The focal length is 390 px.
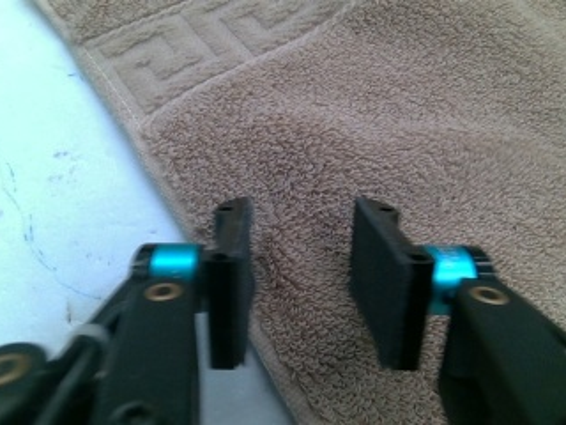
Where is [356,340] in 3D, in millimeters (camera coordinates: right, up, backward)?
(20, -35, -104)

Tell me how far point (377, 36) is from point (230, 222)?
0.108 metres

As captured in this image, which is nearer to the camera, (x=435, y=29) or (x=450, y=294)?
(x=450, y=294)

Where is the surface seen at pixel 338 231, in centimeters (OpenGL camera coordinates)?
(1.6, -0.5, -11.3)

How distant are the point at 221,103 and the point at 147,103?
0.087 feet

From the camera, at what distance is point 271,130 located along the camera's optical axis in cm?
13.3

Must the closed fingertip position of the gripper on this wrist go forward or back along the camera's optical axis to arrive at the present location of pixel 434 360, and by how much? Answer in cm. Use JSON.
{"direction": "back", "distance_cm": 2.6}

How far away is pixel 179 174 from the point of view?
124 mm

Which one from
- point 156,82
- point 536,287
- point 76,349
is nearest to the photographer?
point 76,349

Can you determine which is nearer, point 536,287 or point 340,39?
point 536,287

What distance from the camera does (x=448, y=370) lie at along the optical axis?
0.238 feet

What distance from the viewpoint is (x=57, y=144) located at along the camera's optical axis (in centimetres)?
12.7

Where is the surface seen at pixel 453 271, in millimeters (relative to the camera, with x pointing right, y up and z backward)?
(33, -12, -77)

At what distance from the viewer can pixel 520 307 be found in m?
0.068

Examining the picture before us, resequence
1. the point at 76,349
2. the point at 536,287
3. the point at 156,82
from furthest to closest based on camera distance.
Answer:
1. the point at 156,82
2. the point at 536,287
3. the point at 76,349

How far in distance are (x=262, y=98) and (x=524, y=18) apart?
0.354ft

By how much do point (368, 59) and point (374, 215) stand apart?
0.086 metres

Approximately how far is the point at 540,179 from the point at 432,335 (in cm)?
5.9

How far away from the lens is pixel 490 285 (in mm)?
74

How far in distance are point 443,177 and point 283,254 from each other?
0.050 meters

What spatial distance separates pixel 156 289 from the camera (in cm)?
6.9

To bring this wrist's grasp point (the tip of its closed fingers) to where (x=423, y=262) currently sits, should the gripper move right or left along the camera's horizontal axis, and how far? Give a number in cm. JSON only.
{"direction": "right", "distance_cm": 2.1}

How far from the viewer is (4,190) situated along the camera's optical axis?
0.118m

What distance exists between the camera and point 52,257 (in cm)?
11.0

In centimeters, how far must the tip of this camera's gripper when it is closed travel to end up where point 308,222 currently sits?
0.7

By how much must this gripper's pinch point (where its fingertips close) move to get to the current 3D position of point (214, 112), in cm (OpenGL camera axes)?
(-2.8, 4.3, -2.1)
